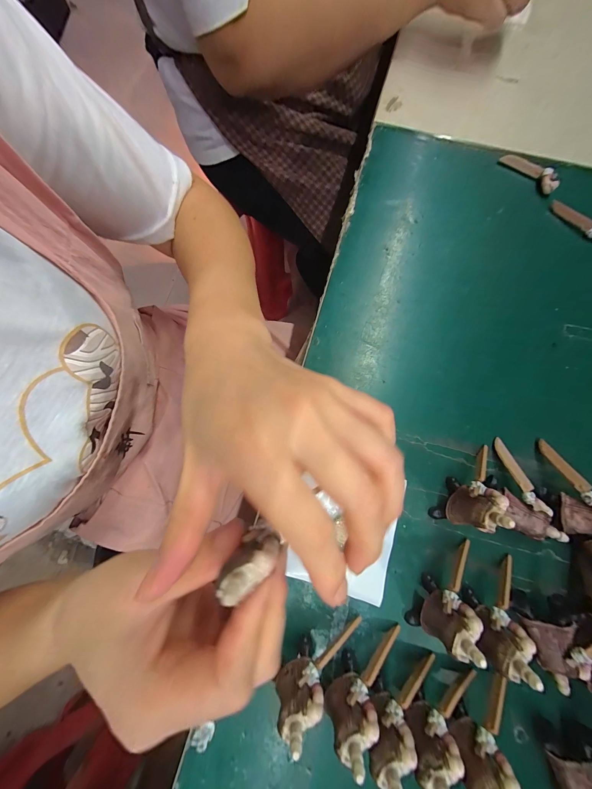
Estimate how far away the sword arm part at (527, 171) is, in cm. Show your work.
Edge pixels: (506, 154), (555, 190)
Actual size ≈ 6.7 cm
Apparent size = √((555 - 506)² + (190 - 154)²) = 61 px
Focal length ≈ 260 px
Depth = focal length · actual size / apparent size = 260 · 6.7 / 61 = 28.6 cm
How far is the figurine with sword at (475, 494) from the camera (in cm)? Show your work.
Edge pixels: (484, 444), (484, 532)
Actual size ≈ 6.5 cm
Apparent size = 532 - 444 = 88 px
Depth = focal length · actual size / apparent size = 260 · 6.5 / 88 = 19.2 cm
